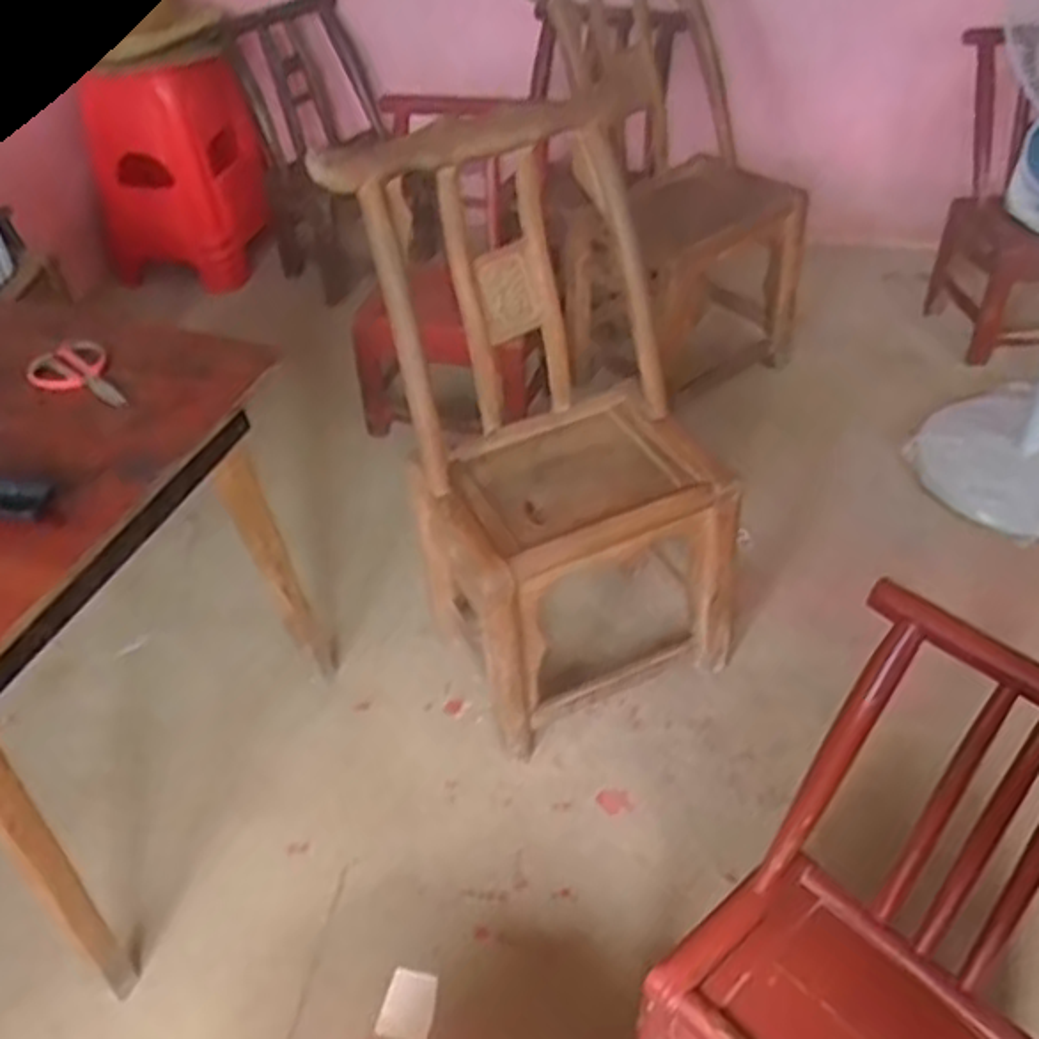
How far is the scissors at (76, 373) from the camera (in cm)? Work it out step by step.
Edge pixels: (26, 375), (126, 399)
Physical size across the line of sight ≈ 13.6 cm
Size in pixels = √((126 − 26)² + (399 − 375)²) = 103 px
Focal length ≈ 1010 px
Depth = focal length × physical size / size in pixels = 1010 × 13.6 / 103 = 133.4 cm
